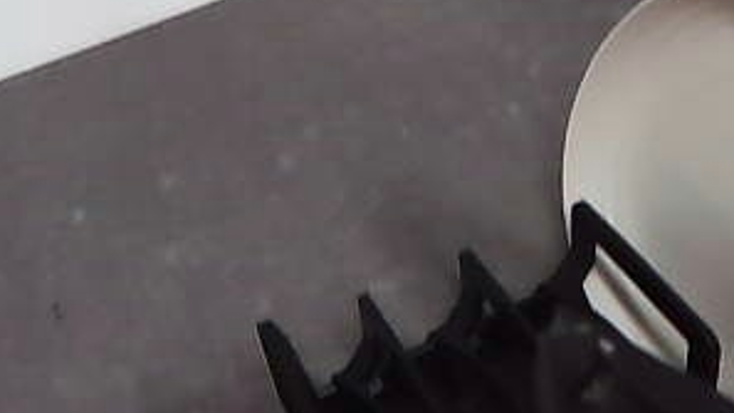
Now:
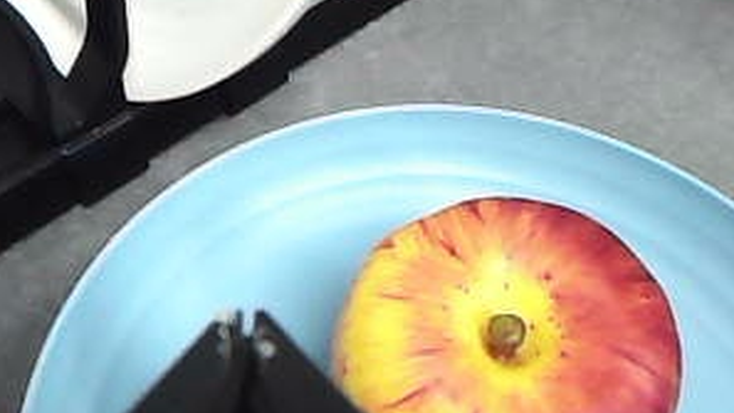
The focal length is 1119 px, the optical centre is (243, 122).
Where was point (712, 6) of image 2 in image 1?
out of view
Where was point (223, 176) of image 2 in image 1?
out of view
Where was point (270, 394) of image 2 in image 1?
on the gripper
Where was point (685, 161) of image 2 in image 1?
out of view
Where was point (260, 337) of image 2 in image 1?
on the gripper
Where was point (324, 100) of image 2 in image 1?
out of view
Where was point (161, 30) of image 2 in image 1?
out of view
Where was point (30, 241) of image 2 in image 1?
out of view
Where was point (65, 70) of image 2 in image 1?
hidden
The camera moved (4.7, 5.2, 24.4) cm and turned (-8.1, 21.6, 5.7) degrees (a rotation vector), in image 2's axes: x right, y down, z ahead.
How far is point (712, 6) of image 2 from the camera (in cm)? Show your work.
Same point in image 1: out of view, so can't triangulate
Depth: about 37.1 cm
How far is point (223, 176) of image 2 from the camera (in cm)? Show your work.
Same point in image 1: out of view, so can't triangulate
Depth: about 30.4 cm
